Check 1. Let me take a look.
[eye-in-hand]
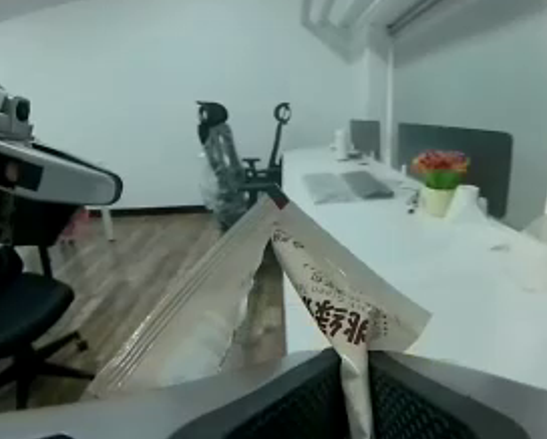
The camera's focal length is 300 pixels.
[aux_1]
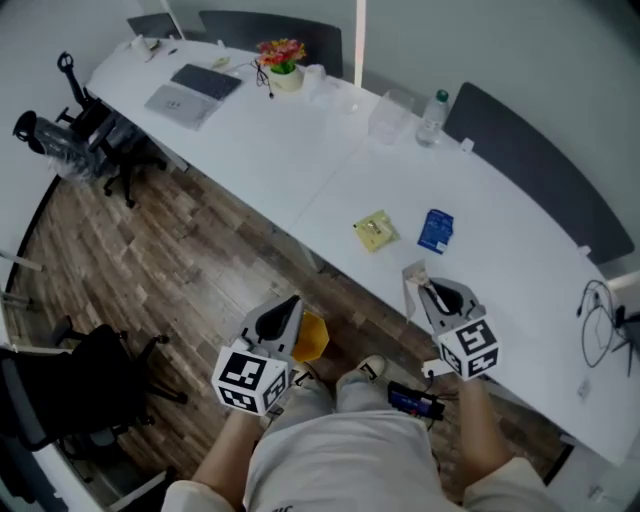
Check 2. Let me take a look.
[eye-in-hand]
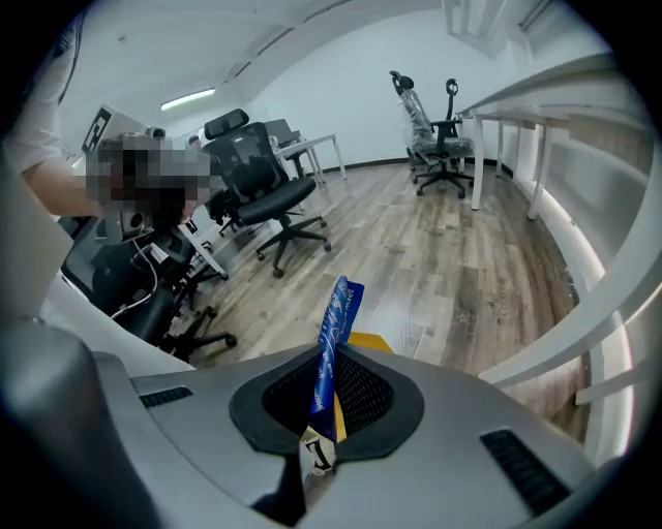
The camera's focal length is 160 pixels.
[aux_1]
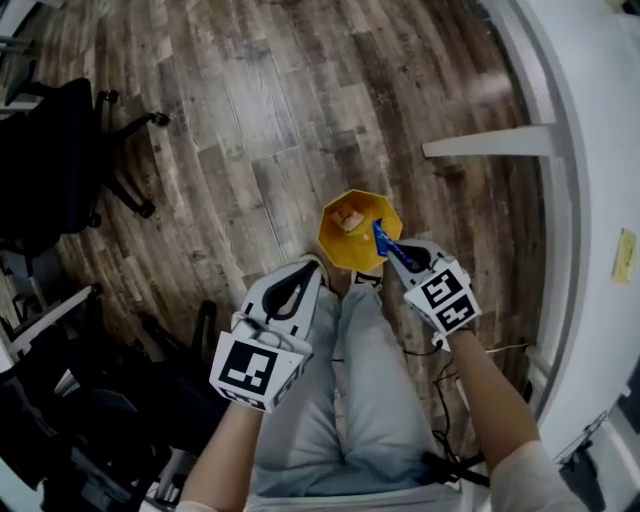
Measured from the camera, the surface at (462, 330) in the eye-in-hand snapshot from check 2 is 0.46 meters away.
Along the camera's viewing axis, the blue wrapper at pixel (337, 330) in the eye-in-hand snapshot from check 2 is 0.11 meters out.
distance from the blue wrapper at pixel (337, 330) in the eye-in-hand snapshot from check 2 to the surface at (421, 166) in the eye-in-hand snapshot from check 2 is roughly 2.89 meters
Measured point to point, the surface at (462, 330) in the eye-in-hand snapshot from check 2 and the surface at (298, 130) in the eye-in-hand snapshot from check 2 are 3.00 meters apart.
